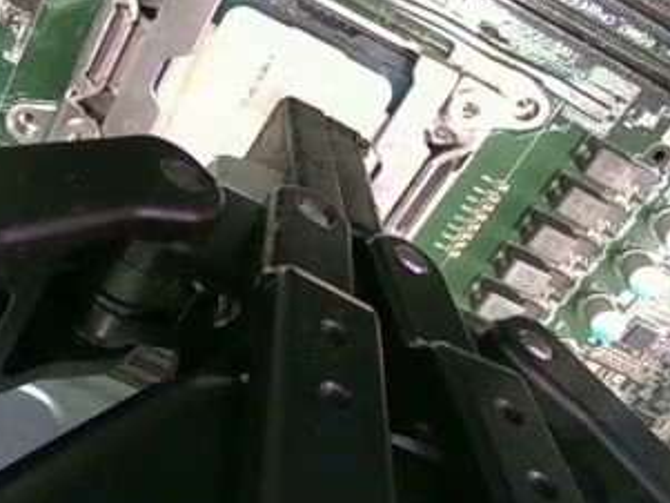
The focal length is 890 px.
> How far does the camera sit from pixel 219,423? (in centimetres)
8.6
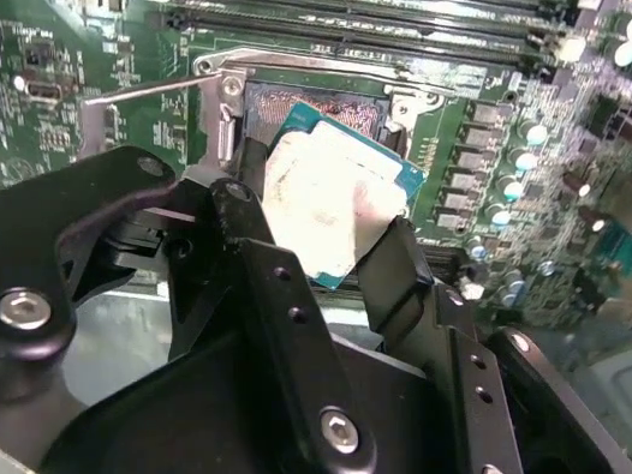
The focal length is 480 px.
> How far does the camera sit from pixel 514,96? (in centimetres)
20.0
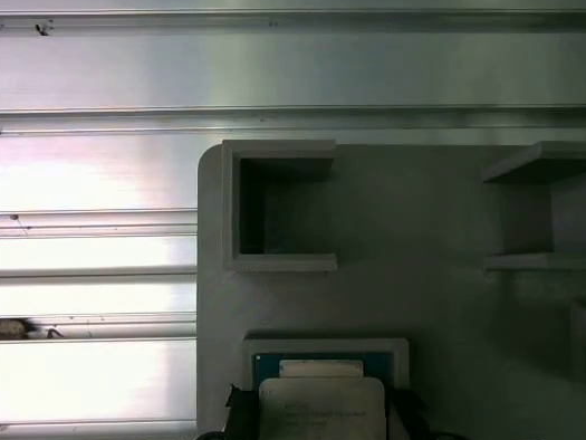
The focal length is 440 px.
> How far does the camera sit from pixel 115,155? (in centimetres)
17.3
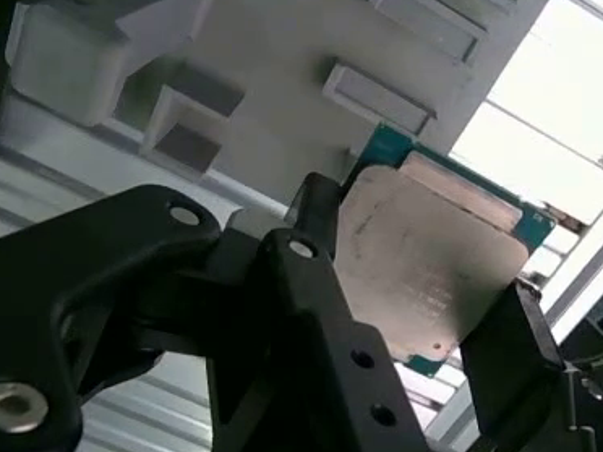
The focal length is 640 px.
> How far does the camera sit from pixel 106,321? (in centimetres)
10.2
